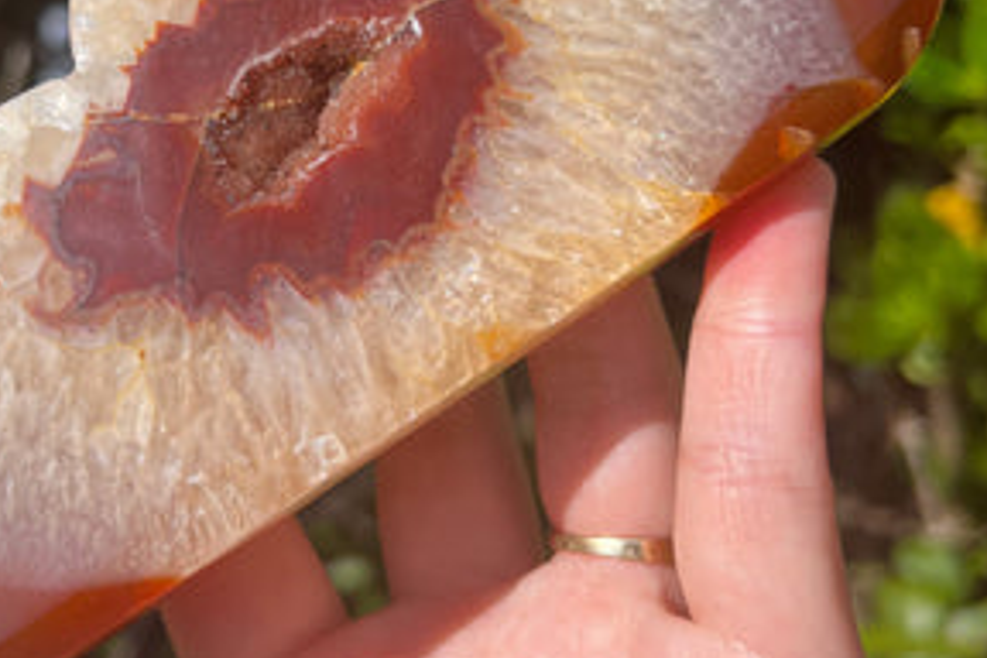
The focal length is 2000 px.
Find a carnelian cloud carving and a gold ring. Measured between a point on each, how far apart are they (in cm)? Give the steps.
Carnelian cloud carving: at (313, 173), depth ≈ 24.8 cm
Gold ring: at (615, 546), depth ≈ 26.3 cm
Offset across the image ≈ 6.3 cm
Depth offset = 26.3 - 24.8 = 1.5 cm
Straight-line distance = sqrt(offset across the image^2 + depth offset^2) = sqrt(6.3^2 + 1.5^2) = 6.5 cm
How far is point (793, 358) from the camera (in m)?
0.25
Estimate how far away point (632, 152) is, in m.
0.25
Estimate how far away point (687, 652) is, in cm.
24.3
